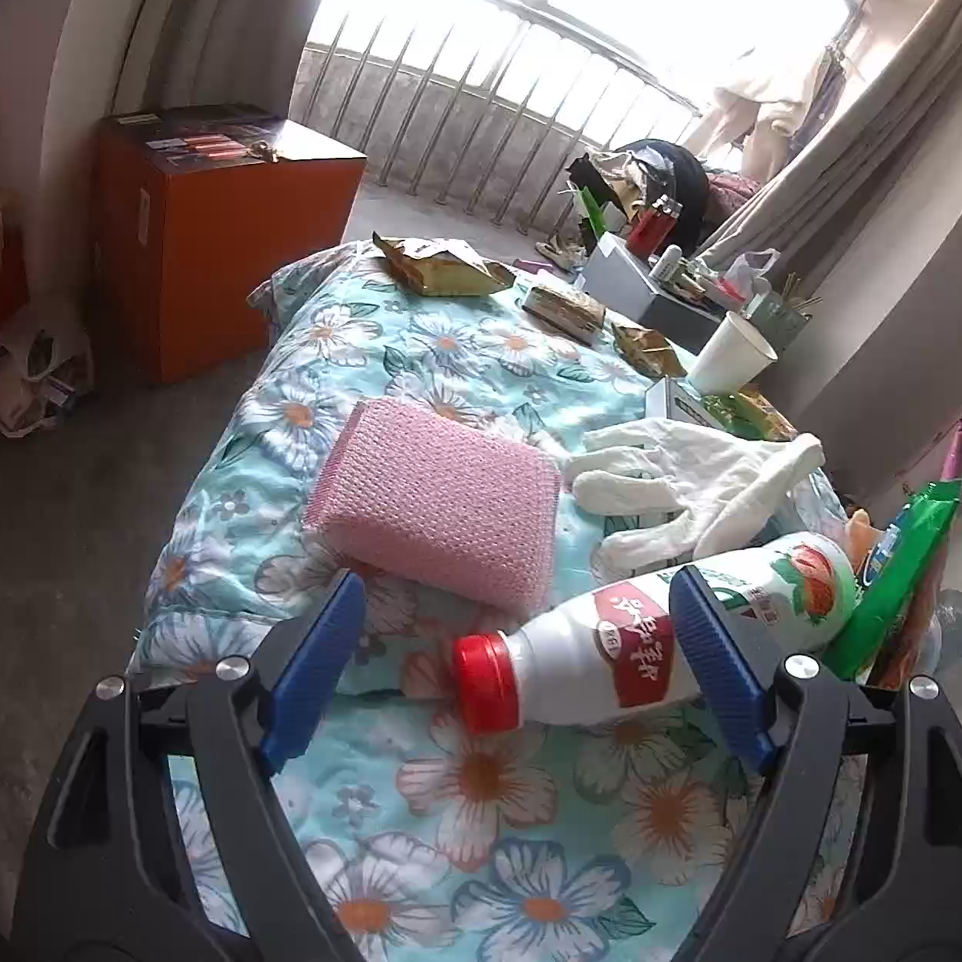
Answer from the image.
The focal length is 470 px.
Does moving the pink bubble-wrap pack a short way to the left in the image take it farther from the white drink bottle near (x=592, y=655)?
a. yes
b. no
a
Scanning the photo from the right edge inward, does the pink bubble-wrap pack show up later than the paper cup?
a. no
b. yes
b
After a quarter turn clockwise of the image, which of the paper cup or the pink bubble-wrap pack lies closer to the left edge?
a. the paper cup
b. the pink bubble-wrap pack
b
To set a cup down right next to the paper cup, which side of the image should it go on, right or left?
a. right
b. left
a
